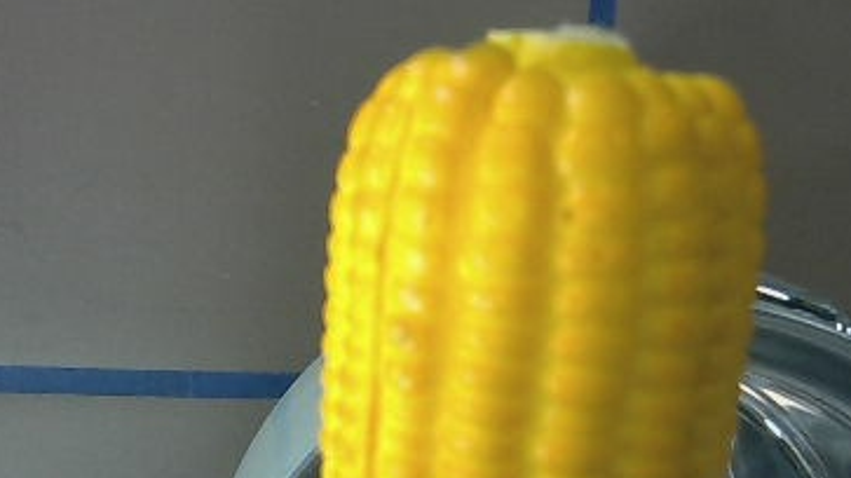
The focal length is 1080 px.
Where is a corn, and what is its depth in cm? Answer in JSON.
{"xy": [547, 207], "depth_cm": 10.6}
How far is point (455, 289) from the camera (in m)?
0.110
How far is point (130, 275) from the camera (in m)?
0.392
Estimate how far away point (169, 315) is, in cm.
39.5
